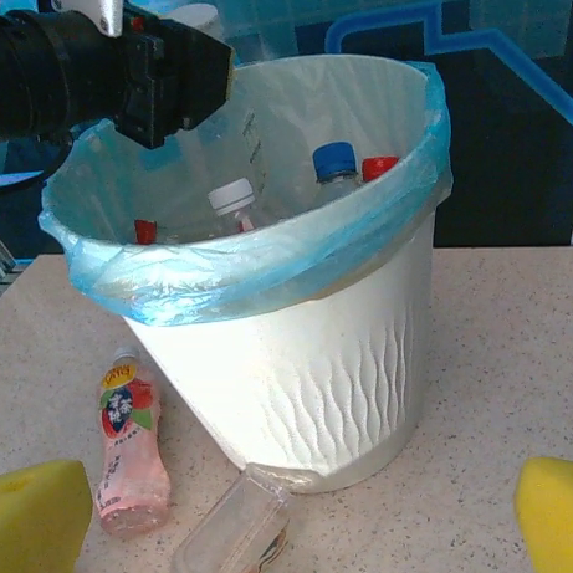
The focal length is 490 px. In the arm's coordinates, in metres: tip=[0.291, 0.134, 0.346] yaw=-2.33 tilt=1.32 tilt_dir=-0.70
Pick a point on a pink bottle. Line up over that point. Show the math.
Pink bottle: pixel (133, 496)
Going straight down, the gripper lands: below the image
Gap right in the image ≈ -0.201 m
Gap up in the image ≈ 0.155 m
Image right, in the arm's axes = (cos(yaw), sin(yaw)) = (cos(-2.33), sin(-2.33)) = (-0.688, -0.725)
Image up, in the arm's axes = (-sin(yaw), cos(yaw)) = (0.725, -0.688)
Move = gap right · image right + gap up · image up = -0.201 · (-0.688, -0.725) + 0.155 · (0.725, -0.688) = (0.251, 0.039) m
Goal = tip + move = (0.291, 0.134) + (0.251, 0.039) = (0.542, 0.173) m
Length of the move = √(0.251² + 0.039²) = 0.254 m
Lined up to begin with (within 0.02 m)? 0.254 ≥ 0.02, so no
